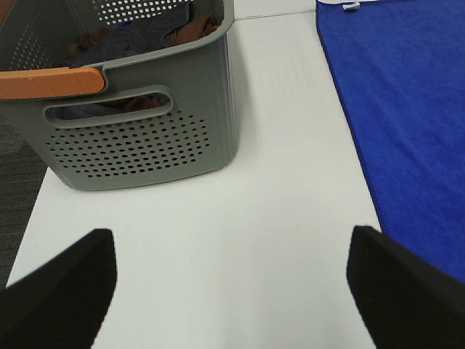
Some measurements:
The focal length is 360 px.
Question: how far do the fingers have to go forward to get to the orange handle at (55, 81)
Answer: 20.4 centimetres.

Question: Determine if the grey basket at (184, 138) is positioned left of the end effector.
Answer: Yes.

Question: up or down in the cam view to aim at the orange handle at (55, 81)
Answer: Up.

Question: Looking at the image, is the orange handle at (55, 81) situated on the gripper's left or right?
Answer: Left.

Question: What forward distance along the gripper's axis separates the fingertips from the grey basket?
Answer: 27.2 centimetres.

